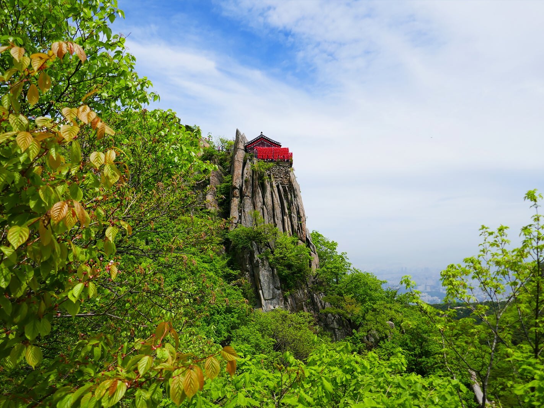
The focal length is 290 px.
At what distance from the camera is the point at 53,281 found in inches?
118

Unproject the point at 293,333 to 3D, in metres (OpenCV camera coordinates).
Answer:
(1.63, 9.93, 21.91)

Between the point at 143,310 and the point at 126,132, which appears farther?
the point at 126,132

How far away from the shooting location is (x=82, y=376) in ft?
9.04

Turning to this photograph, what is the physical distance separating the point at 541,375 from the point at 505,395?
16.2 m

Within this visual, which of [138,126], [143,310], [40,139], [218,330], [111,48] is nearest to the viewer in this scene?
[40,139]

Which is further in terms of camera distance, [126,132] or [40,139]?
[126,132]

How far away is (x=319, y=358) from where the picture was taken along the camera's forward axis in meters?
5.93

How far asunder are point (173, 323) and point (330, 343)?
20735 mm

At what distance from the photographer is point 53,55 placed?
8.16 ft

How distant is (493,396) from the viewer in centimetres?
1208

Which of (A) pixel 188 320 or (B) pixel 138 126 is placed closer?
(A) pixel 188 320

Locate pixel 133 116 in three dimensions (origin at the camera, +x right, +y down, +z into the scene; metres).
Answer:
(-4.15, -2.63, 8.75)

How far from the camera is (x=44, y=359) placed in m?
5.98

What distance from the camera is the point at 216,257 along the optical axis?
27.3m

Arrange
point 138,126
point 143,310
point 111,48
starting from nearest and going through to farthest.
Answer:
point 143,310 < point 111,48 < point 138,126

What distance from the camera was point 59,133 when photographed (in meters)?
2.27

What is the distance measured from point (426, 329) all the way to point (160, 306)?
77.2 feet

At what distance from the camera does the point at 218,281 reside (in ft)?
28.3

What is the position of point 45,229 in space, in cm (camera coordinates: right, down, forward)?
(-156, 18, 203)

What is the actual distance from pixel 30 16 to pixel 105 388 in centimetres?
805

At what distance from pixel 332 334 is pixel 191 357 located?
29.4 metres

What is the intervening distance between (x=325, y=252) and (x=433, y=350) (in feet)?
60.2
